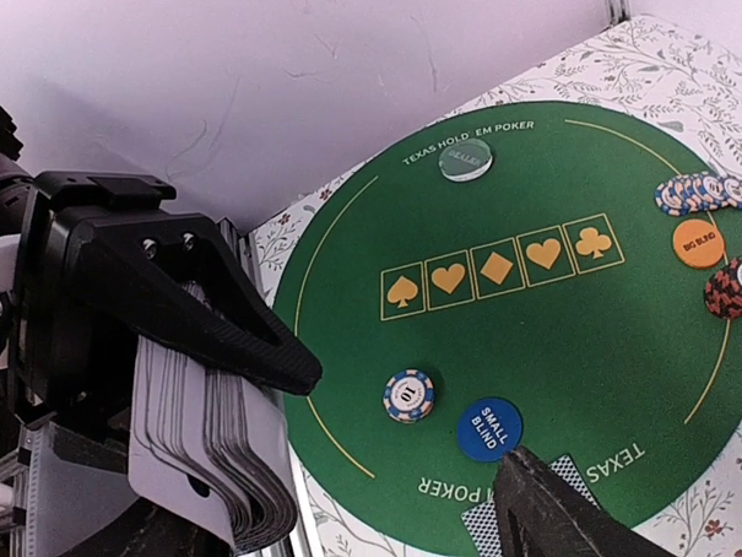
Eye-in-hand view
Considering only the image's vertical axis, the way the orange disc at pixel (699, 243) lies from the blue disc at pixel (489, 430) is up.
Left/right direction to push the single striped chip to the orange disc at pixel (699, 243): right.
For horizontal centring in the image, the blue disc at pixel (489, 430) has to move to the left.
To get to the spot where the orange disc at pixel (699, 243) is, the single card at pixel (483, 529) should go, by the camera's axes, 20.0 cm to the right, 19.9 cm up and 2.8 cm forward.
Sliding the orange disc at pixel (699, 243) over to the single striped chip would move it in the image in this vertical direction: down.
